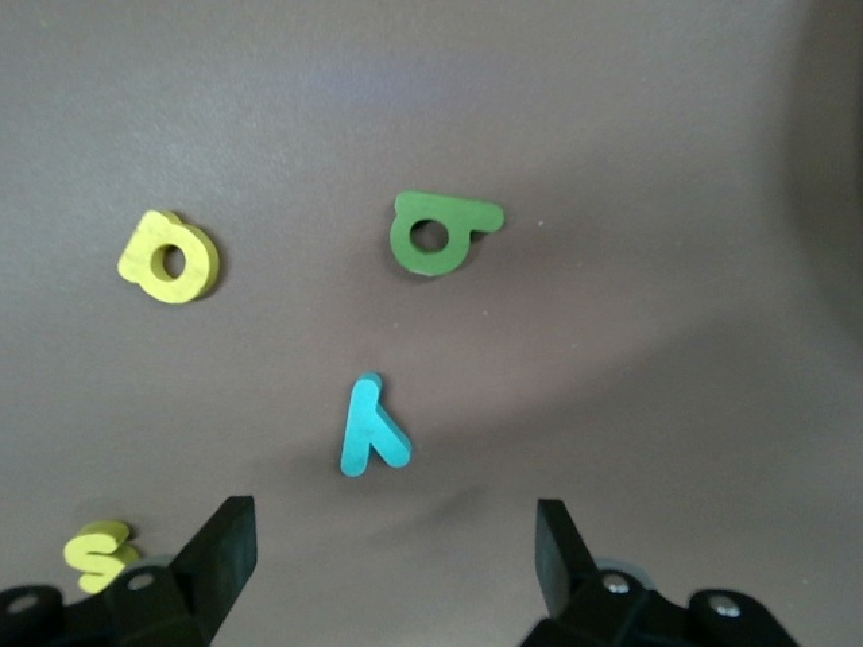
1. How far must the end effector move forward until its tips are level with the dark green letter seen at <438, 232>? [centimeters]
0.8 centimeters
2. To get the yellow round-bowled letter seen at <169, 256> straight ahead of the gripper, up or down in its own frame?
up
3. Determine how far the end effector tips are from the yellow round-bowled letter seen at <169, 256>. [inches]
4.3 inches
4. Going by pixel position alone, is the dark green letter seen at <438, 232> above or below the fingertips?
above
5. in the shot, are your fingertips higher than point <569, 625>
yes
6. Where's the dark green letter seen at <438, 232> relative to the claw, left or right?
right
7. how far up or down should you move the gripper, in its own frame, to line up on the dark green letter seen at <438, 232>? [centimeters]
up: 8.8 centimeters
